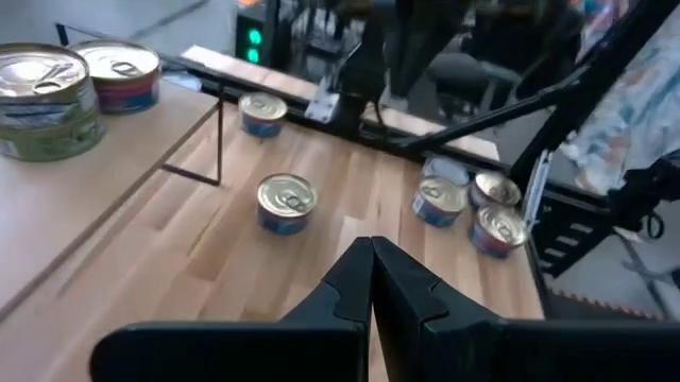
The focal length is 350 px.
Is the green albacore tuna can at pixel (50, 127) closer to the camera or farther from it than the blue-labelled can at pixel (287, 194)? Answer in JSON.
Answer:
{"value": "closer"}
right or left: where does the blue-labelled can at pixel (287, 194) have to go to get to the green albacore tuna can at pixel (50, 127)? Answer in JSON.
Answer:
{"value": "left"}
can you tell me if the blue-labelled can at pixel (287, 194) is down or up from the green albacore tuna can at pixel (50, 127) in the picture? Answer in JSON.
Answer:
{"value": "down"}
